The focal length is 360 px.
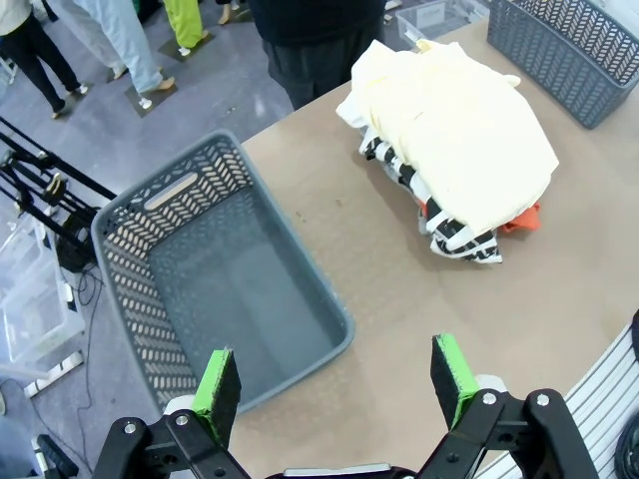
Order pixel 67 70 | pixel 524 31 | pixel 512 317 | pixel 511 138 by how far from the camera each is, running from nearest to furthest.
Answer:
pixel 511 138 < pixel 512 317 < pixel 524 31 < pixel 67 70

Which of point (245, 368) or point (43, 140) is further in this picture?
point (43, 140)

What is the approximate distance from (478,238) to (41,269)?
192.6 cm

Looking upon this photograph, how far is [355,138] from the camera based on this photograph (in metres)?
0.55

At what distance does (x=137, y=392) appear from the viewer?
131.6cm

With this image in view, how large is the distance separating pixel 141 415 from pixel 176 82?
185.4cm

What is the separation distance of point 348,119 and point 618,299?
480 mm

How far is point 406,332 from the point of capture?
0.43 metres

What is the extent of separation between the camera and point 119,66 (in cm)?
208.2

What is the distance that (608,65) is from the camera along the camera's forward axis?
508 mm

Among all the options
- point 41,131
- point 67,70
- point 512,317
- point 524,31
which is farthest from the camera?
point 41,131

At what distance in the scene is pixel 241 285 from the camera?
19.03 inches

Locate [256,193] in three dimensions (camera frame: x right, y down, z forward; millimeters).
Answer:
(-92, -70, 531)

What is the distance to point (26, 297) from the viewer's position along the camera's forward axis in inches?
59.35

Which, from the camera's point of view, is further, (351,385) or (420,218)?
(420,218)

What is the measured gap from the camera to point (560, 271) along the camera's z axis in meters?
0.42

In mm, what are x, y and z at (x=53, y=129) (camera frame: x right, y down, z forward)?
(-1968, -825, 2086)

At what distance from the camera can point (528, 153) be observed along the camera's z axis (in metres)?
0.35

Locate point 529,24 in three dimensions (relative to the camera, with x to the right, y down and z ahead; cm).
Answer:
(35.7, -36.4, 45.7)

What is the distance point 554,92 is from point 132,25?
1.85 meters

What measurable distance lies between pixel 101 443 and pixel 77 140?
6.070ft

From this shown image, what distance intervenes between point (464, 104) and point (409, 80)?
0.235 feet

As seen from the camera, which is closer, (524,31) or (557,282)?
(557,282)
